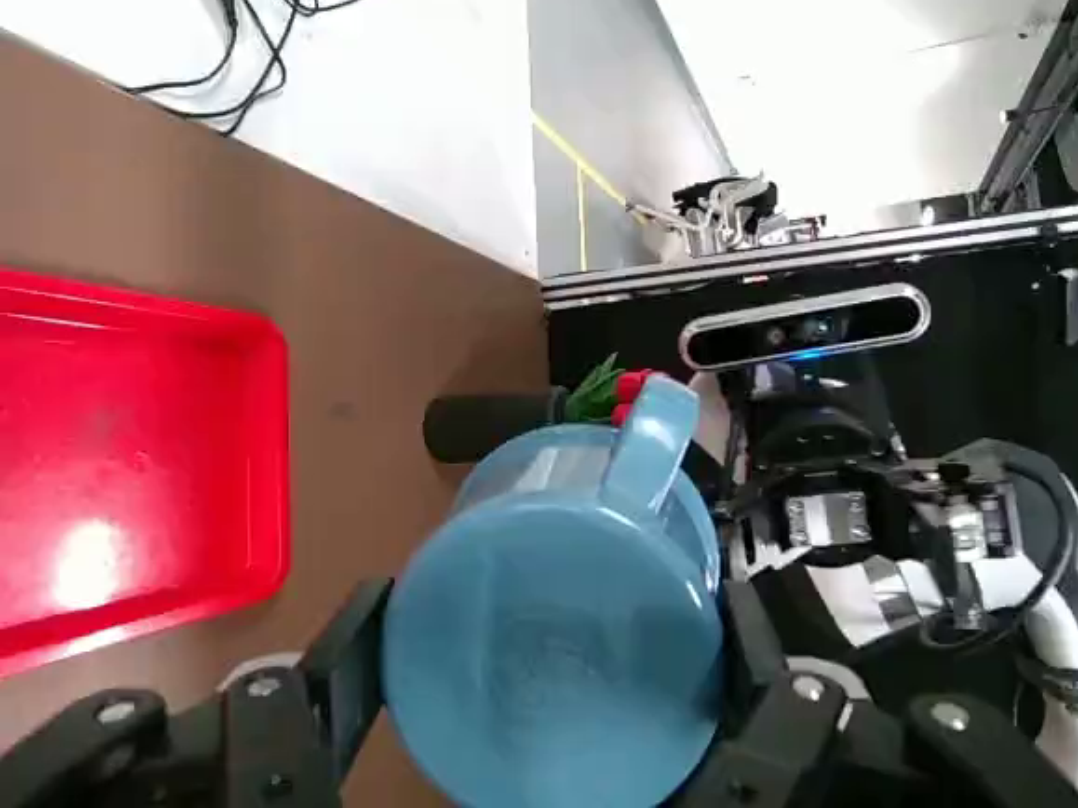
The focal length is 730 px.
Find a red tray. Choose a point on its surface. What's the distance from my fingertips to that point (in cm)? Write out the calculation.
Where the fingertips would meet: at (560, 605), depth ≈ 15.6 cm
Red tray: at (146, 455), depth ≈ 58.9 cm
Forward = object depth - fingertip depth = 58.9 - 15.6 = 43.3 cm
Right of the fingertips ≈ -36.4 cm
Down from the fingertips ≈ 1.8 cm
Straight-line distance = √(forward² + right² + down²) = √(43.3² + (-36.4)² + 1.8²) = 56.6 cm
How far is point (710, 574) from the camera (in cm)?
14.5
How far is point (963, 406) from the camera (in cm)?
111.4
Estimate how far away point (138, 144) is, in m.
0.607
